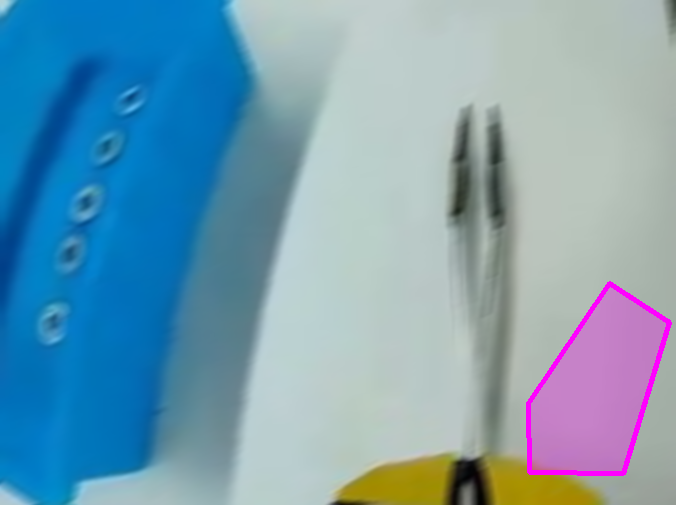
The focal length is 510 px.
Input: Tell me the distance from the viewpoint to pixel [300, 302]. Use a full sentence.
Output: The distance between the camera and pixel [300, 302] comes out to 6.2 inches.
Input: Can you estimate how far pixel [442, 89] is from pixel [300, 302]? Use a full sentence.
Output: The vector from pixel [300, 302] to pixel [442, 89] has a length of 3.5 inches.
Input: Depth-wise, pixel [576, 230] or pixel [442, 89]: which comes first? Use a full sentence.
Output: Of the two, pixel [576, 230] and pixel [442, 89], the one nearest the camera is pixel [576, 230].
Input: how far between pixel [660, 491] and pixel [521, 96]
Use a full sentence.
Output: Going straight from pixel [660, 491] to pixel [521, 96] covers 5.6 inches.
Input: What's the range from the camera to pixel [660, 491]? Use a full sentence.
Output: The camera is separated from pixel [660, 491] by 4.6 inches.
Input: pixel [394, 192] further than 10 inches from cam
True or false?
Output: False
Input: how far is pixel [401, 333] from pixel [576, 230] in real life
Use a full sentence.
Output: Between pixel [576, 230] and pixel [401, 333], the distance is 2.5 inches.
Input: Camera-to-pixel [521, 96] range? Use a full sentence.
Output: From where the picture was taken, pixel [521, 96] is about 6.5 inches away.
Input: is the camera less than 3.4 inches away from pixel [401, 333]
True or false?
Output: False
